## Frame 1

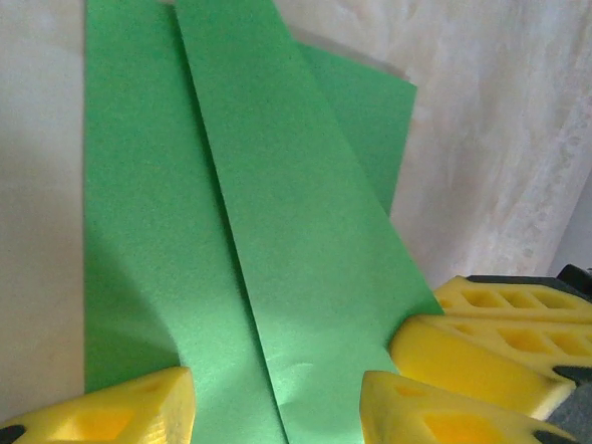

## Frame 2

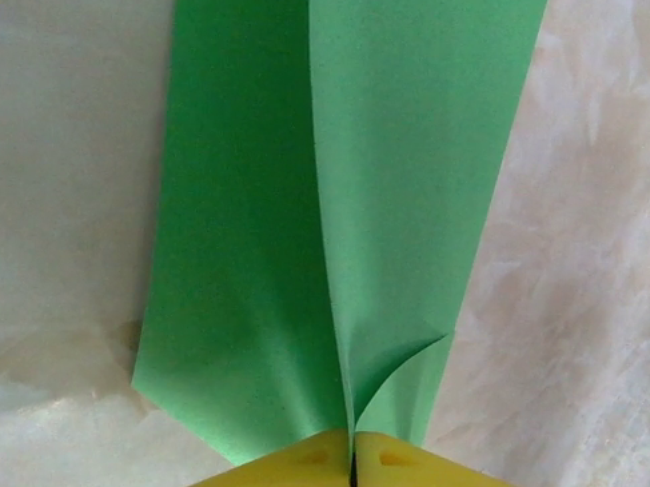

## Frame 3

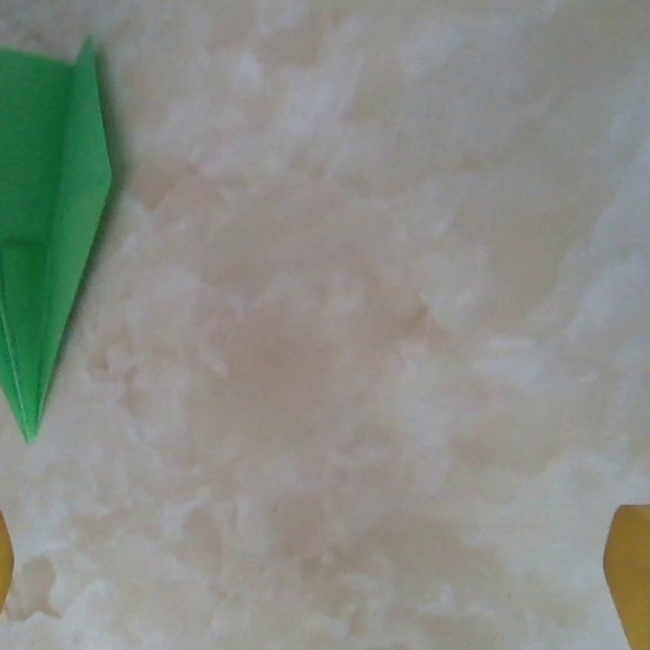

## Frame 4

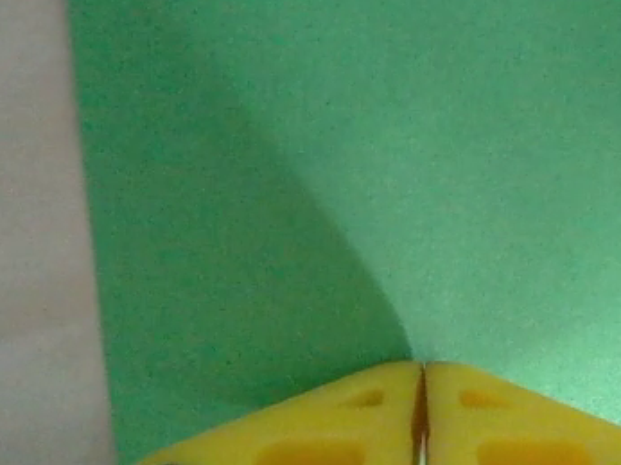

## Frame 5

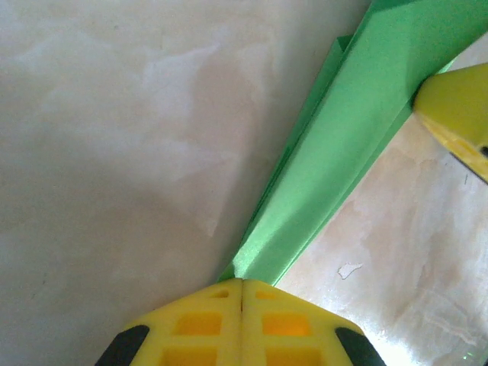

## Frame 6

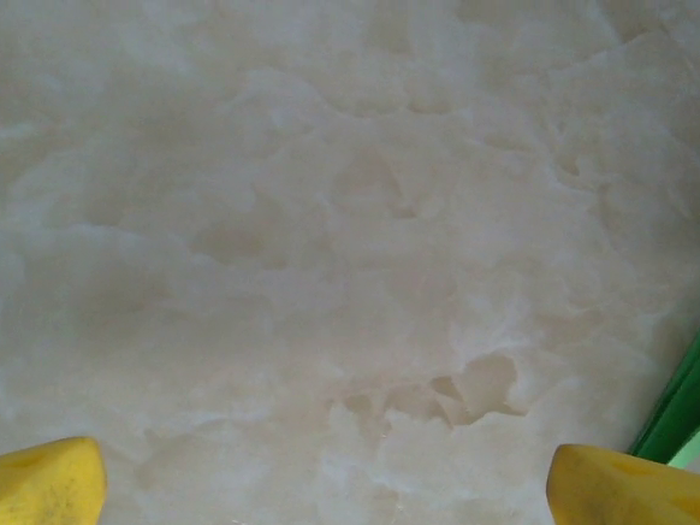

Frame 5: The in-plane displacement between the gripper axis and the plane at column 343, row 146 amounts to 1.4 inches right and 1.5 inches up.
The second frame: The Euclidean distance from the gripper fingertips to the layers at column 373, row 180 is 2.2 inches.
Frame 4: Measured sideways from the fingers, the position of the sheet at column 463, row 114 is 0.2 inches right.
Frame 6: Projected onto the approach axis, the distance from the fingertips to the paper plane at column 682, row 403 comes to 4.0 inches.
